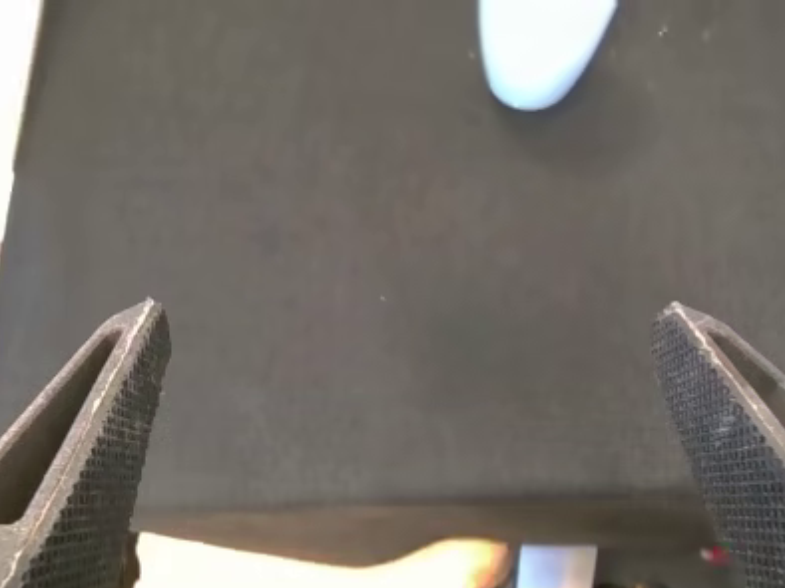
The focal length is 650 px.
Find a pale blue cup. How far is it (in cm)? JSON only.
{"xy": [542, 48], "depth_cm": 33.3}
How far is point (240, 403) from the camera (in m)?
0.35
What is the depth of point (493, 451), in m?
0.33
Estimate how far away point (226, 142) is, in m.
0.42
